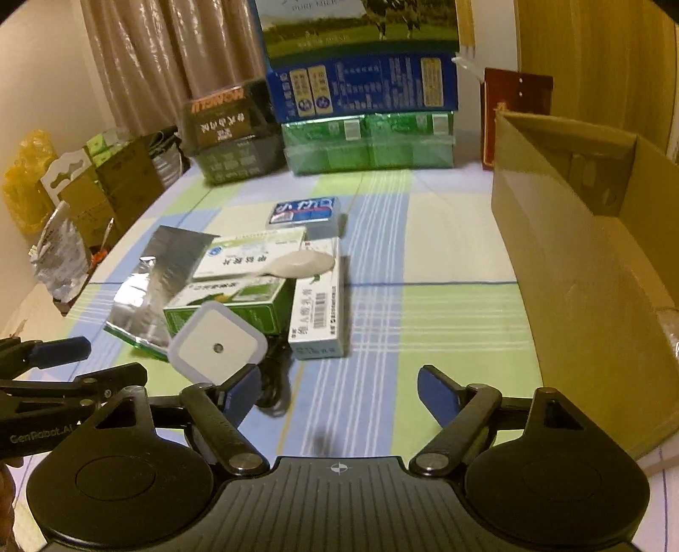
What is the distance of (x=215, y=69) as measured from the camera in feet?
3.80

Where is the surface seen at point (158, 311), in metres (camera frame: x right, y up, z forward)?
(-0.179, -0.017, 0.281)

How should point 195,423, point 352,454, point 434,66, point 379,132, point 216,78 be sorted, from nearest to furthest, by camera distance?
point 195,423
point 352,454
point 434,66
point 379,132
point 216,78

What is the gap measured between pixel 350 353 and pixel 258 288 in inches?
3.82

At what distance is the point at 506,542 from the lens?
3.3 centimetres

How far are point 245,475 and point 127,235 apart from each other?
58.3cm

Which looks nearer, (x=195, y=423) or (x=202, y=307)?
(x=195, y=423)

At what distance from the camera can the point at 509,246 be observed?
0.29 m

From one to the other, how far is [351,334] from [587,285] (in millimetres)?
184

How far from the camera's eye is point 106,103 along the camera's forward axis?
125.6 centimetres

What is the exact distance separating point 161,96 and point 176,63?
220 mm

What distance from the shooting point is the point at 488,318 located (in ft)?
0.82

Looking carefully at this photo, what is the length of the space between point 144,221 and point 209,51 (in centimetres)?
117.8

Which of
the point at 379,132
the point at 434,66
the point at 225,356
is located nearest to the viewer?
the point at 225,356

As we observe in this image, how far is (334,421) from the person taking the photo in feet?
0.69

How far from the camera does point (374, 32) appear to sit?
0.31 metres

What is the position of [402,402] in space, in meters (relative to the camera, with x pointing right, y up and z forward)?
(0.045, -0.077, 0.212)

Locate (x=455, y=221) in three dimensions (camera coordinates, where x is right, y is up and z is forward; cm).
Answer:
(13.8, 8.4, 34.7)

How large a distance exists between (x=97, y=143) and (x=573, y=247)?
1600mm

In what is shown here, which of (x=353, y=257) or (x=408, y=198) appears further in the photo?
(x=408, y=198)

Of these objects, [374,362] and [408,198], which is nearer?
[374,362]

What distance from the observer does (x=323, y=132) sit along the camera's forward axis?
17.10 inches

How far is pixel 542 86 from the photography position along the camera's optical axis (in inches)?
11.30
